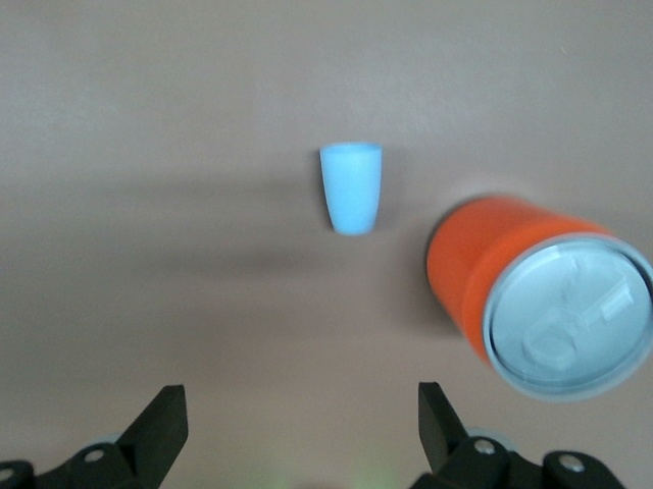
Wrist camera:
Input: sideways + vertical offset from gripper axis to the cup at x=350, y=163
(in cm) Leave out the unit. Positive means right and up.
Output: (3.8, 12.0)
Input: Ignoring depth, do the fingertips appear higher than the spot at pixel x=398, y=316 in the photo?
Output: no
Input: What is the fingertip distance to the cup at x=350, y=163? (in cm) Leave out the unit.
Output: 33.0
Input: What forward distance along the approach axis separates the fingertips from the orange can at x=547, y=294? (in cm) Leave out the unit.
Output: 19.5
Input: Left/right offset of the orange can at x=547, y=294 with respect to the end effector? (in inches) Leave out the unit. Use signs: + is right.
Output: 8.4
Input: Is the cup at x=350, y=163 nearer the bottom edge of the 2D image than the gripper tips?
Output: no
